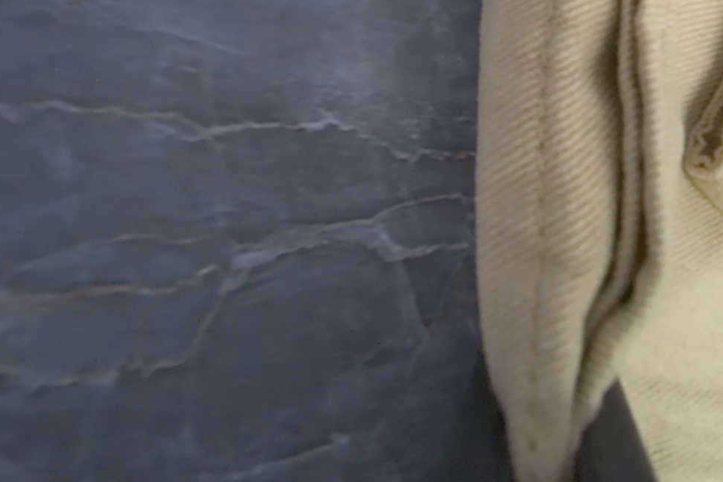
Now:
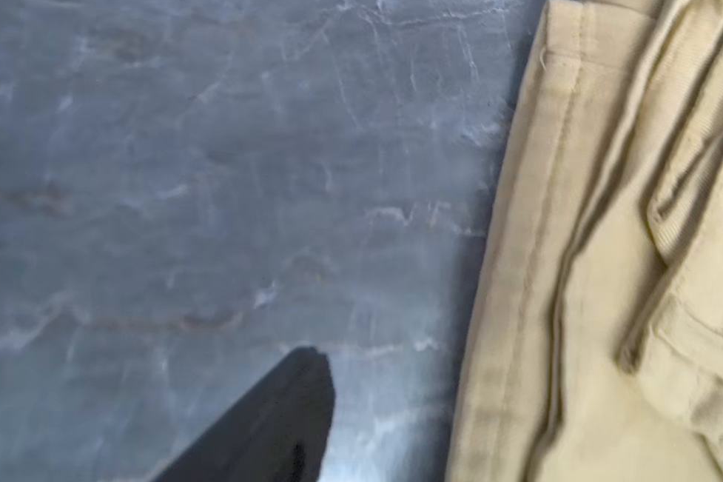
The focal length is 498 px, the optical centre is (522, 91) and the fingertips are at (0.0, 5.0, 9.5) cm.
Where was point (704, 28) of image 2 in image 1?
out of view
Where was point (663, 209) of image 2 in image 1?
out of view
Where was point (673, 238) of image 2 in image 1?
out of view
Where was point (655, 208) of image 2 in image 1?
out of view
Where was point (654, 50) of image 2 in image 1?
out of view
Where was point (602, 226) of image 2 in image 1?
out of view
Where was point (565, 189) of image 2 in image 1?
out of view
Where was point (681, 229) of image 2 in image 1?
out of view
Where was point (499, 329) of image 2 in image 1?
[507, 102]
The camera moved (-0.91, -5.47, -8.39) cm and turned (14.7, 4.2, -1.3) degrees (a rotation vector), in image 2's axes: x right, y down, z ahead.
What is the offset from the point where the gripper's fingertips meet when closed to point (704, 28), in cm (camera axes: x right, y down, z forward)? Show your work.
In image 1: out of view, so can't triangulate
Depth by eye ≈ 22.1 cm
Right of the camera ≈ 8.1 cm
Down from the camera ≈ -2.6 cm
Offset = (right, down, depth) - fingertips = (8.1, -2.6, 22.1) - (0.0, 5.0, 9.5) = (8.1, -7.6, 12.6) cm
Would closing now pinch that exact spot? no
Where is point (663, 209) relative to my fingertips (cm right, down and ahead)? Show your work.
In image 1: out of view, so can't triangulate
Depth by eye ≈ 20.4 cm
Right of the camera ≈ 5.8 cm
Down from the camera ≈ 4.5 cm
Offset = (right, down, depth) - fingertips = (5.8, 4.5, 20.4) - (0.0, 5.0, 9.5) = (5.8, -0.5, 10.9) cm
Would closing now pinch that exact spot? no
